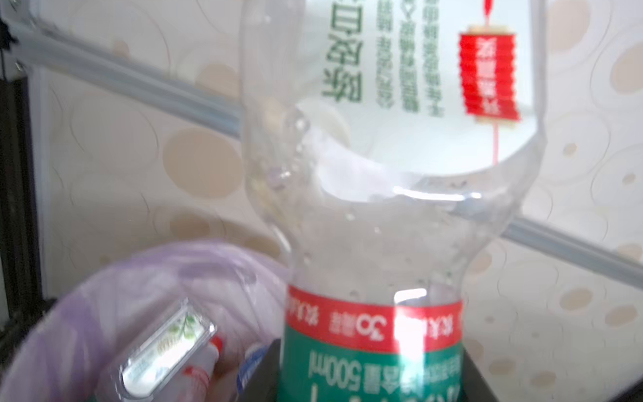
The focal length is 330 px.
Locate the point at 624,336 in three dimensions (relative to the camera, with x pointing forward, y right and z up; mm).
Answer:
(626, 624, -262)

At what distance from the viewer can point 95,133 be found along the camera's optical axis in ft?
1.499

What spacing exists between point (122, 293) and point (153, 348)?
6.4 centimetres

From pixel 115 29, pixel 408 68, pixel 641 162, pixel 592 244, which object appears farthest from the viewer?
pixel 592 244

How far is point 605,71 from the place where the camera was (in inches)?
13.61

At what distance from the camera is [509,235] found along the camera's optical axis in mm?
461

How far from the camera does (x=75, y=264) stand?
1.966 feet

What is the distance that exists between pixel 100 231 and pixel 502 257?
64.2cm

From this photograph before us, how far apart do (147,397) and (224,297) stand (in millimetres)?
116

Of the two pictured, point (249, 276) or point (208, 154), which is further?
point (208, 154)

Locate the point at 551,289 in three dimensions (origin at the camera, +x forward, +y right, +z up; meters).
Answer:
(0.569, 0.423, -0.152)

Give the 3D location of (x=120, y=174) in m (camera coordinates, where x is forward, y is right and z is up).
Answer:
(0.491, -0.272, 0.038)

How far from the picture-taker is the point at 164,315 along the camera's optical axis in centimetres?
42.2

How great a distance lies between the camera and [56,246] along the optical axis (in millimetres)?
577

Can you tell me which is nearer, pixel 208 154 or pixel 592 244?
pixel 208 154

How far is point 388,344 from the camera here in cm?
6.2

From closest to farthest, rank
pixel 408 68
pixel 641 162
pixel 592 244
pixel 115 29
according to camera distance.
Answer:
pixel 408 68, pixel 115 29, pixel 641 162, pixel 592 244

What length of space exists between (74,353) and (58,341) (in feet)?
0.144

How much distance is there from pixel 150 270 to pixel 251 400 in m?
0.363

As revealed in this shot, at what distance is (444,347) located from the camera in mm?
64

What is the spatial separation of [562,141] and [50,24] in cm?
62.6

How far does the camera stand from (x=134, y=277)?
382 millimetres

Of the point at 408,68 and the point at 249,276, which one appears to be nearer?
the point at 408,68
